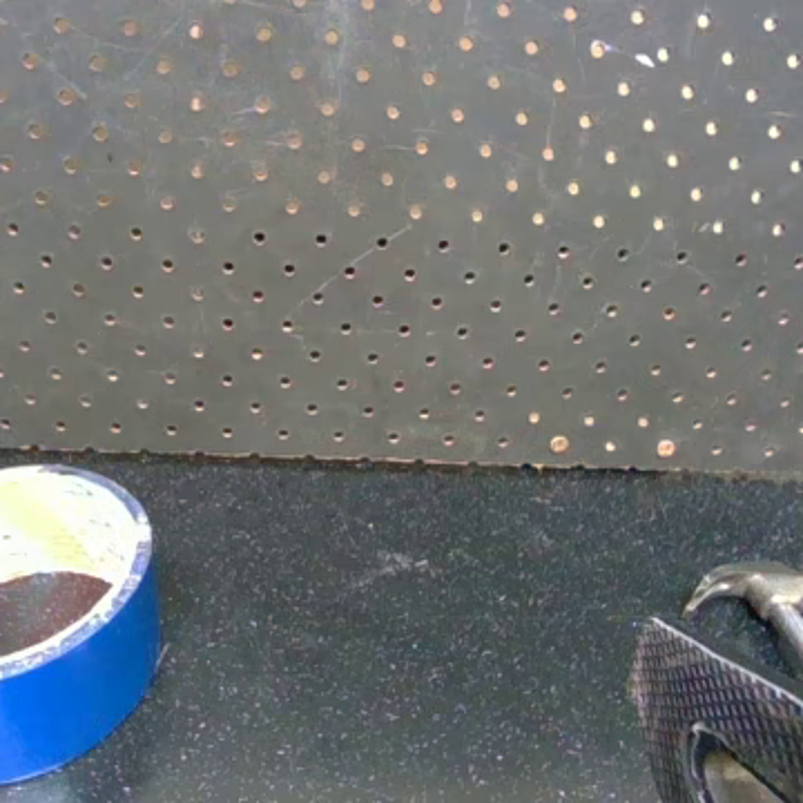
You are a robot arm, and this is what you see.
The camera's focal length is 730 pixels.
Were the tape roll moved across to the gripper's other side, would it appear left of the gripper in the image? no
Scanning the image from left to right, would you reach the tape roll after or before the gripper? before
